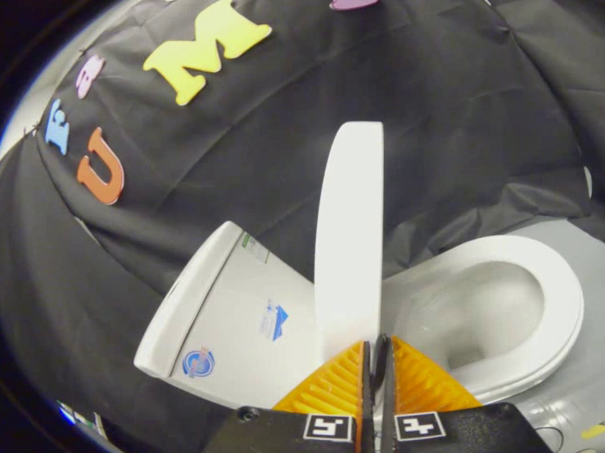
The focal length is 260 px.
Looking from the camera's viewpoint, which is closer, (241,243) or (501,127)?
(241,243)

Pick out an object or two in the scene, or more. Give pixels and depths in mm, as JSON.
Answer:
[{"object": "toilet lid", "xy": [349, 235], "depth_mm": 139}, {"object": "tank", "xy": [232, 325], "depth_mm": 381}, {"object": "seat", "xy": [552, 300], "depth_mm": 230}]

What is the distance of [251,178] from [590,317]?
122.1cm

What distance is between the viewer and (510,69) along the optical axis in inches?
19.44

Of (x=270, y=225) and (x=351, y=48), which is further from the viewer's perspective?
(x=270, y=225)

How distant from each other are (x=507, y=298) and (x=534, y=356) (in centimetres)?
21.3

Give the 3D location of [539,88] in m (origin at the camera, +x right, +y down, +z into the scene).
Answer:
(0.682, -0.541, 0.456)

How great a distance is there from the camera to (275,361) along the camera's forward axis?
38.6 centimetres

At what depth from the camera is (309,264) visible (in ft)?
3.882

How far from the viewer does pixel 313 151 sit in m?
0.877

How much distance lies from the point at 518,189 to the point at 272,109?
1004mm

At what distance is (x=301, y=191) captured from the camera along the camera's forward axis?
96.9 centimetres

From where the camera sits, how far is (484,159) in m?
0.802

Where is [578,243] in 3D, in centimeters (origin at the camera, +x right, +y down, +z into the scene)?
(92.2, 5.4, 52.3)

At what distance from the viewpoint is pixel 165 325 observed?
29.3 cm

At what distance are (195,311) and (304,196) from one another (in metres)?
0.710

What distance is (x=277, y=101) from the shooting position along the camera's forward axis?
2.552ft

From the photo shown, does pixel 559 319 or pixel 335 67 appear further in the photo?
pixel 335 67
